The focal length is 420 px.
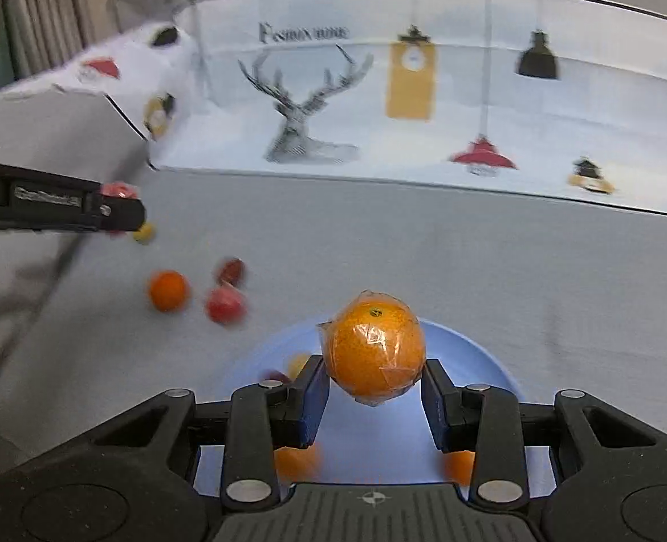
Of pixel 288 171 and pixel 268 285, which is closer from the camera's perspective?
pixel 268 285

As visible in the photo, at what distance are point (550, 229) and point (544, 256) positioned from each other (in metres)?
0.046

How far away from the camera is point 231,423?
81mm

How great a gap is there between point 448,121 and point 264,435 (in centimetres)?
52.3

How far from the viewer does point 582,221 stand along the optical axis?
1.284 ft

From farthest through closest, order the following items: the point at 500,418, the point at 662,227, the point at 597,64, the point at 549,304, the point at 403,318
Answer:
1. the point at 597,64
2. the point at 662,227
3. the point at 549,304
4. the point at 403,318
5. the point at 500,418

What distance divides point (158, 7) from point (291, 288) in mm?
654

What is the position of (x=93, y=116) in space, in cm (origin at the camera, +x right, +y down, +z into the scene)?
(-29.8, -18.5, 43.6)

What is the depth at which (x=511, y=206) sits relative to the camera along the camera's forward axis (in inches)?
16.69

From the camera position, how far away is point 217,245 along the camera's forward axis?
1.392 ft

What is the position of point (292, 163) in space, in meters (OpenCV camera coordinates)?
(-0.054, -0.137, 0.532)

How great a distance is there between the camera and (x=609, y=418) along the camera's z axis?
72 mm

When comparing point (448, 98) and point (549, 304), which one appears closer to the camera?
point (549, 304)

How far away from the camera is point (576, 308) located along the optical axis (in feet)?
1.024

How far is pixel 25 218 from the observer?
0.370 ft

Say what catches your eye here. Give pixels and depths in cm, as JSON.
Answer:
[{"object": "pale blue bowl", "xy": [471, 359], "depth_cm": 27.3}, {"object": "grey sofa seat", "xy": [579, 273], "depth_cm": 33.8}, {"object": "wrapped orange", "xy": [374, 350], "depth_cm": 13.0}]

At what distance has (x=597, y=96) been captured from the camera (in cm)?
44.9

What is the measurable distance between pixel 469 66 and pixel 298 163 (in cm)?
26.0
